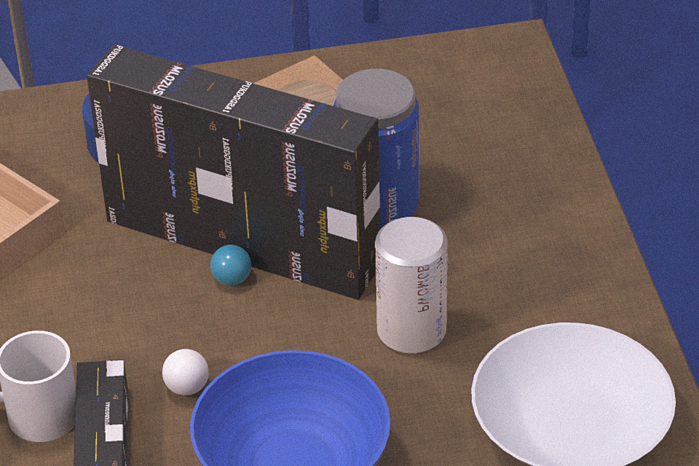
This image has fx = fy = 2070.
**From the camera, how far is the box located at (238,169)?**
About 6.4ft

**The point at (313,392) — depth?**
About 6.2ft

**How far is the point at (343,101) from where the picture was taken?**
About 6.5ft

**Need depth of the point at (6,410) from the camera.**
About 6.2ft

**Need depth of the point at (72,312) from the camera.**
About 6.6ft

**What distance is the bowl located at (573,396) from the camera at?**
About 6.2ft

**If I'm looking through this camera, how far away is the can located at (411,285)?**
About 6.2ft

